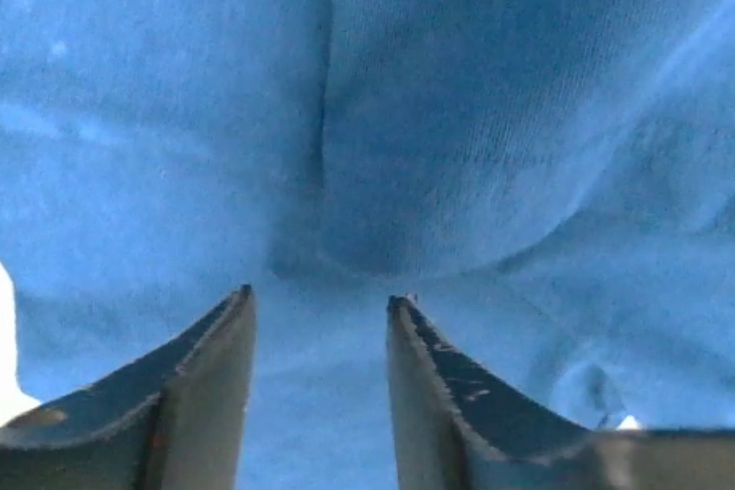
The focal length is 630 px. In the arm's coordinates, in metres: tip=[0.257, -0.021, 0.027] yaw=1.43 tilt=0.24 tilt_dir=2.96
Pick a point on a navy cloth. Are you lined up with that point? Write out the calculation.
Navy cloth: at (532, 86)
Going straight down, the gripper lands at: (321, 263)
Offset right in the image ≈ 0.041 m
Offset up in the image ≈ 0.056 m
Image right, in the arm's axes = (cos(yaw), sin(yaw)) = (cos(1.43), sin(1.43)) = (0.140, 0.990)
Image up, in the arm's axes = (-sin(yaw), cos(yaw)) = (-0.990, 0.140)
Move = offset right × image right + offset up × image up = 0.041 × (0.140, 0.990) + 0.056 × (-0.990, 0.140) = (-0.050, 0.048) m
Target = tip + move = (0.257, -0.021) + (-0.050, 0.048) = (0.207, 0.027) m
Distance to move = √((-0.050)² + 0.048²) = 0.069 m
Lined up (within 0.02 m)? 0.069 ≥ 0.02, so no
